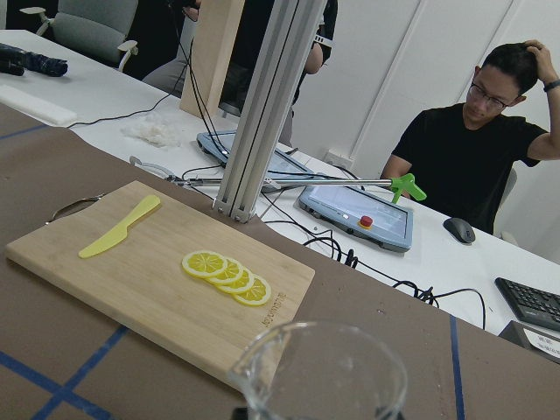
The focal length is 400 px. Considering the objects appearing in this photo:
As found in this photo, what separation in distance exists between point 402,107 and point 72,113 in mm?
1869

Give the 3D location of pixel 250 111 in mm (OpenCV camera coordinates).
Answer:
(-45, -144, 600)

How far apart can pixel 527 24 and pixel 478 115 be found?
104.3 cm

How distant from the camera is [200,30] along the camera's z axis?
1.220 m

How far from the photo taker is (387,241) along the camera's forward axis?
971mm

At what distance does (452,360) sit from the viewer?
571 millimetres

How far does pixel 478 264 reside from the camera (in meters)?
1.084

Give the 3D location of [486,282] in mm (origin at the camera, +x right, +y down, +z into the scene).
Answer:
(513, 184, 1013)

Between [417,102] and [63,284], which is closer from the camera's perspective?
[63,284]

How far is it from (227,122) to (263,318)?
0.994 m

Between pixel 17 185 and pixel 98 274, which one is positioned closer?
pixel 98 274

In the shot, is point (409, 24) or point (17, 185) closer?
point (17, 185)

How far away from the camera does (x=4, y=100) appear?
99.6cm

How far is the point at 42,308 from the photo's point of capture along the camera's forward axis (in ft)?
1.414

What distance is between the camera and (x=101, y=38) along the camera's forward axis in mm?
2363

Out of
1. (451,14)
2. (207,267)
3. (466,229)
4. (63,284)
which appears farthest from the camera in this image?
(451,14)

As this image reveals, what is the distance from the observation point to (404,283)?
0.783 m

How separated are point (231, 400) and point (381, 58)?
88.72 inches

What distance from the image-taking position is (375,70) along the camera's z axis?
233.9cm

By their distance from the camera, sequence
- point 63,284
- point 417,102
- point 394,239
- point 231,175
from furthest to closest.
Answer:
point 417,102 > point 394,239 > point 231,175 > point 63,284

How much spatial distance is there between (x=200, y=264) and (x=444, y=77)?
2157 mm

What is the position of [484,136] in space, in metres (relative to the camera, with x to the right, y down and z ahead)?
(0.758, -0.271, 1.508)

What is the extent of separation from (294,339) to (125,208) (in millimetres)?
451
